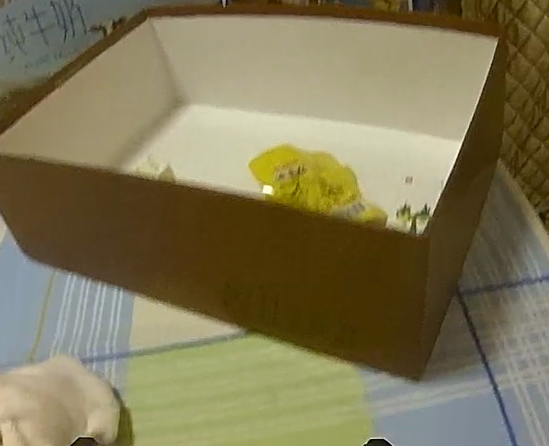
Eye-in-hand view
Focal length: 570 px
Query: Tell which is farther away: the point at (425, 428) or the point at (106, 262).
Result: the point at (106, 262)
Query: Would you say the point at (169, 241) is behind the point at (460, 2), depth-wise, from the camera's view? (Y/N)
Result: N
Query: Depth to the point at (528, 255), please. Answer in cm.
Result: 38.4 cm
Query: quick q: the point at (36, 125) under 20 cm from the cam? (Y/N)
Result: N
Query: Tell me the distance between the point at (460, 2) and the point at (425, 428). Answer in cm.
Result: 52.3 cm
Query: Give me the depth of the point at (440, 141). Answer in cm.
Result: 49.2 cm
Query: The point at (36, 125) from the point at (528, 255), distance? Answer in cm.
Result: 39.4 cm
